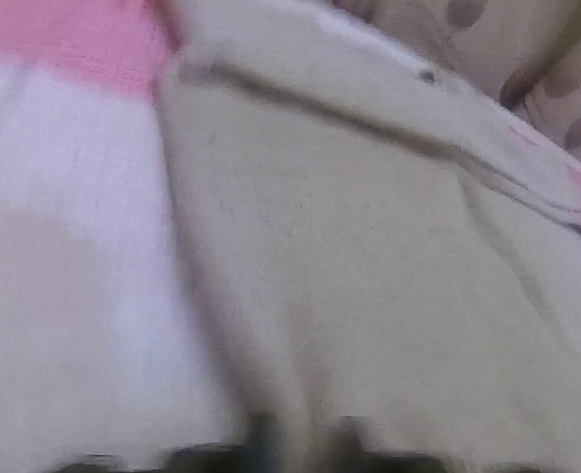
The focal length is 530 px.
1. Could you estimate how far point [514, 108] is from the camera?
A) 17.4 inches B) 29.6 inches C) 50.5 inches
B
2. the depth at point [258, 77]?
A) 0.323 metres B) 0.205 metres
A
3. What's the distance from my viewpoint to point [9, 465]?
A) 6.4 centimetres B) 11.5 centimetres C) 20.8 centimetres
B
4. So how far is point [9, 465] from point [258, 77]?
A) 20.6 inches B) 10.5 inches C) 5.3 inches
B
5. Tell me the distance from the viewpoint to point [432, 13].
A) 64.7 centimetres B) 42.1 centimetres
A
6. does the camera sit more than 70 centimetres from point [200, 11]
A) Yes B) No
B
